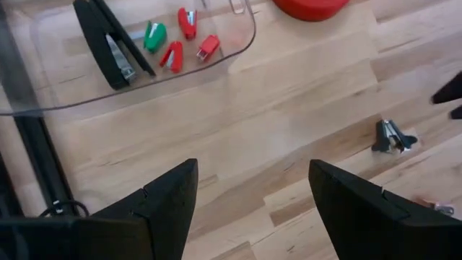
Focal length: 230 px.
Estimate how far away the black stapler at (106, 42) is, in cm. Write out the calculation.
Actual span ≈ 4.6 cm
Opposite edges: (92, 51), (125, 31)
Span in the image = √((125 - 92)² + (51 - 31)²) = 39 px
Distance = focal length · actual span / span in the image = 230 · 4.6 / 39 = 27.1 cm
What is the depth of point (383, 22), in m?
0.389
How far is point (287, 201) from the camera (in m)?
0.333
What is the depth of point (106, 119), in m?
0.303
